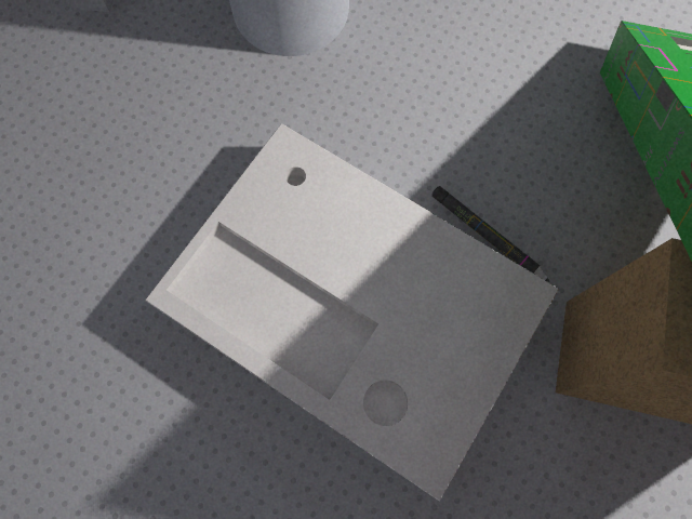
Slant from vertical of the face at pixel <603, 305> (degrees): 0
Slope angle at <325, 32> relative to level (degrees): 90
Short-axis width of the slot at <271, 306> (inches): 1.9
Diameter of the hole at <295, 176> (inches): 0.5
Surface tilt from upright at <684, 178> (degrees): 0
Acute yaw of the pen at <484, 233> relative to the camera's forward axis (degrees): 49
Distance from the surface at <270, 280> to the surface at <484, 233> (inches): 5.1
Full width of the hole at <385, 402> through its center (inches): 0.9
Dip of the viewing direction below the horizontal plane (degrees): 73
